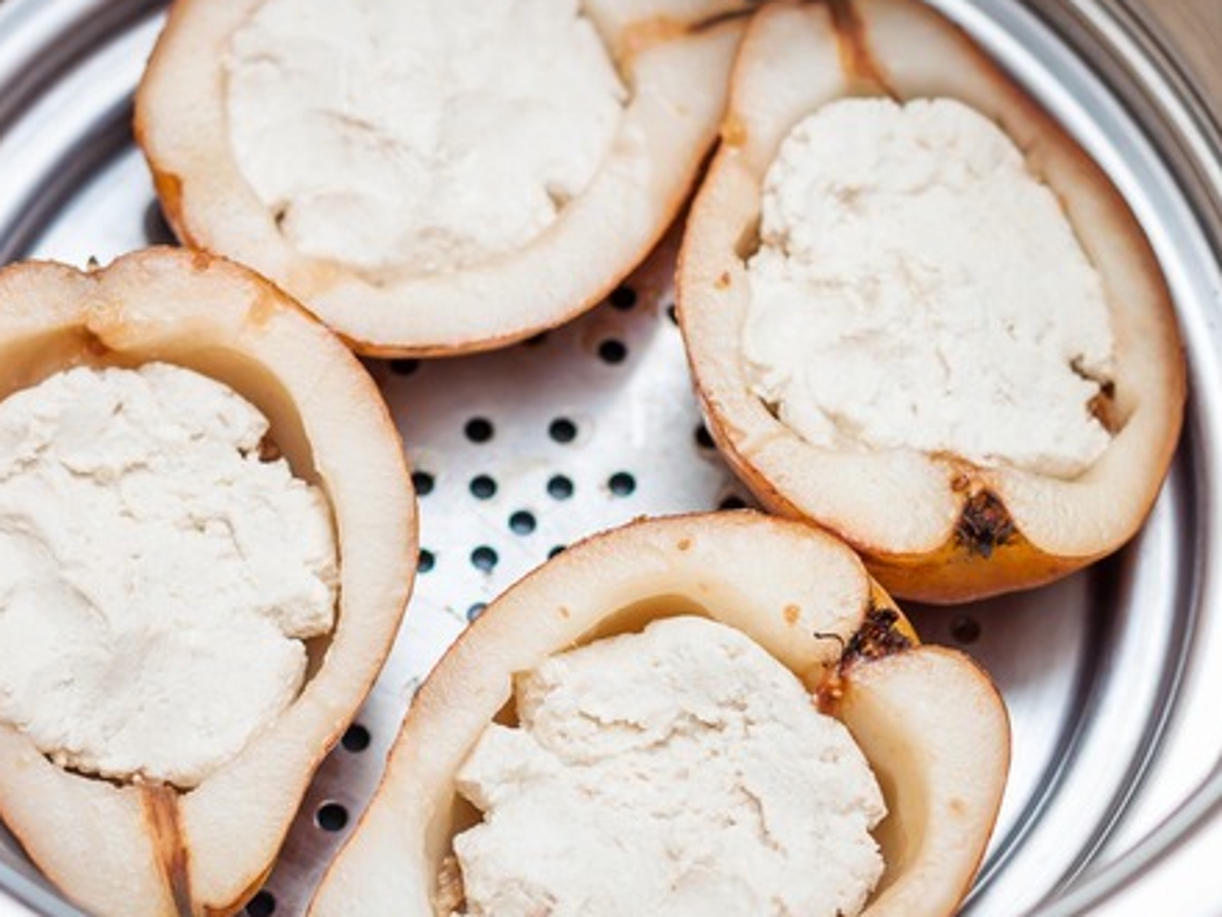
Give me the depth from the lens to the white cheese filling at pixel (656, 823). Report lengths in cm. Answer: 40 centimetres.
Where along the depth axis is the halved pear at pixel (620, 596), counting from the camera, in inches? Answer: 16 inches.
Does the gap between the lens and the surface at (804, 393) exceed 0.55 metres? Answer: No.
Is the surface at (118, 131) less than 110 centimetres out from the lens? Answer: Yes.
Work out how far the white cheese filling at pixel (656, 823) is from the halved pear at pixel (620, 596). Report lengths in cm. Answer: 3 centimetres.
